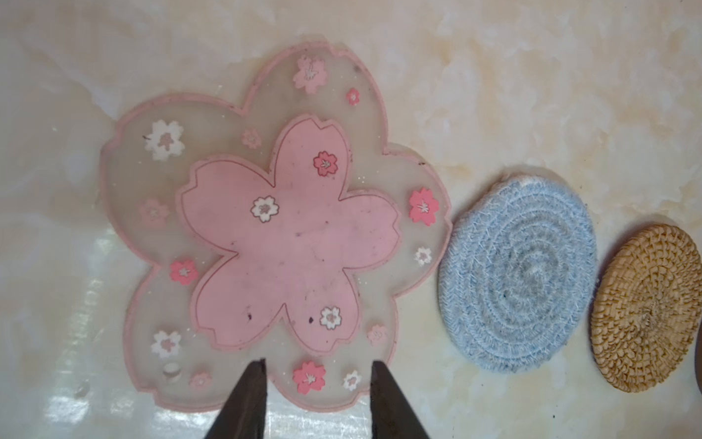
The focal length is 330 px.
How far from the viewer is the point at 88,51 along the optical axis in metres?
0.103

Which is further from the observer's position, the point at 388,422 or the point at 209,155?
the point at 209,155

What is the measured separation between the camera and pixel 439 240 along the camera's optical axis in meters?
0.178

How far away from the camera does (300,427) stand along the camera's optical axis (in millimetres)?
162

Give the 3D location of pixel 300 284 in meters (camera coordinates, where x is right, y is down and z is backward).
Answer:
(-0.023, 0.026, -0.150)

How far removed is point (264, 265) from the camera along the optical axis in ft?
0.465

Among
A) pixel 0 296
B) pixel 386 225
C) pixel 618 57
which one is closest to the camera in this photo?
pixel 0 296

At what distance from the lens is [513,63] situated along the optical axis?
178mm

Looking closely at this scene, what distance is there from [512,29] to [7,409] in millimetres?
267

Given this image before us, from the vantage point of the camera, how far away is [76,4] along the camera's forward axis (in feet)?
0.327

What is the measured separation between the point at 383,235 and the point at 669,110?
0.220 metres

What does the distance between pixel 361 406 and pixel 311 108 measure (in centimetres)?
13.7

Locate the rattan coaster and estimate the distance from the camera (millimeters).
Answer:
(645, 308), 247 millimeters

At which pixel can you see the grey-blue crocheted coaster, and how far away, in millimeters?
(517, 277), 195 millimeters

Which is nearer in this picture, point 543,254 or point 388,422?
point 388,422

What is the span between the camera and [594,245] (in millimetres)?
216

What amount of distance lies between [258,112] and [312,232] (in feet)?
0.177

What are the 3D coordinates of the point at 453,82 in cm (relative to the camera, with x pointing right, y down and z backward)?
(5.0, -6.4, -16.5)

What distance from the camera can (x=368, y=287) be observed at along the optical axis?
16.4 cm
